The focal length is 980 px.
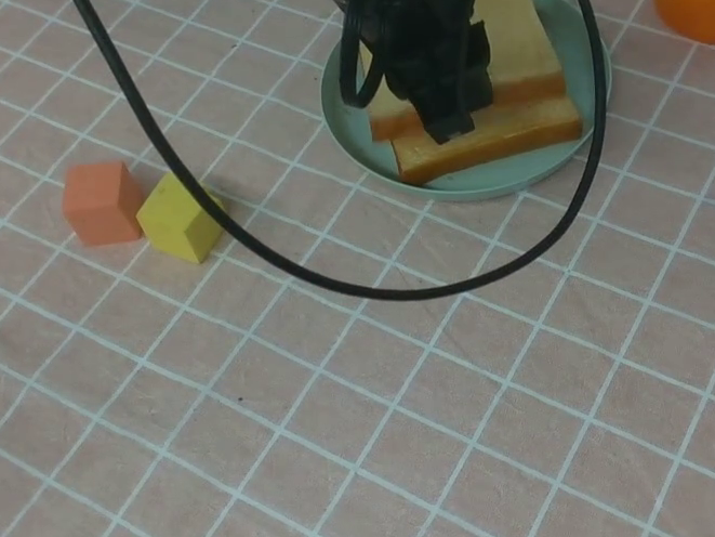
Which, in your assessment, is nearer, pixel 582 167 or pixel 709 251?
pixel 709 251

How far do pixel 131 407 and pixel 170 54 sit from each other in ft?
0.911

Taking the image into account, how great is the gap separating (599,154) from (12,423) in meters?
0.376

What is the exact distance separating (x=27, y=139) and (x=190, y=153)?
0.392 ft

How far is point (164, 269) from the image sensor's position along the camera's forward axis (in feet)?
1.979

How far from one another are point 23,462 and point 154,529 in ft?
0.292

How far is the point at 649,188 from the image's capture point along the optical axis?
0.579 m

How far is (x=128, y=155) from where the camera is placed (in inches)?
26.04

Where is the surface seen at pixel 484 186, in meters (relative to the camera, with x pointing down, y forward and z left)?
(-0.050, 0.597, -0.077)

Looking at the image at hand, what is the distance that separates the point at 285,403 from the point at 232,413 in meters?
0.029

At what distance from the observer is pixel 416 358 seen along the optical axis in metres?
0.541

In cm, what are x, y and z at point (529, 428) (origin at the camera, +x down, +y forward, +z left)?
(8.3, 50.8, -9.0)

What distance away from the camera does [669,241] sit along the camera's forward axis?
556 millimetres

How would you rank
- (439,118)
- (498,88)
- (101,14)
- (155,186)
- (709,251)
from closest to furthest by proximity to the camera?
(439,118) < (709,251) < (498,88) < (155,186) < (101,14)

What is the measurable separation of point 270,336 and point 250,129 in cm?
16.2

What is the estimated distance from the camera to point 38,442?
550 millimetres

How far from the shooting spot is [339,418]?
529 millimetres

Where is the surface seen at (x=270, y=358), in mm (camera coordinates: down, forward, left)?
(51, 556, 49)

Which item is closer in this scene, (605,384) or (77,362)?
(605,384)

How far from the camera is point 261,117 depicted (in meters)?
0.662

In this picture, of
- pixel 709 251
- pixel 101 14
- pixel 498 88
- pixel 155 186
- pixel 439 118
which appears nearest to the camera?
pixel 439 118

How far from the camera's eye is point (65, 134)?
681 millimetres

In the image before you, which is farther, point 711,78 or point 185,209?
point 711,78
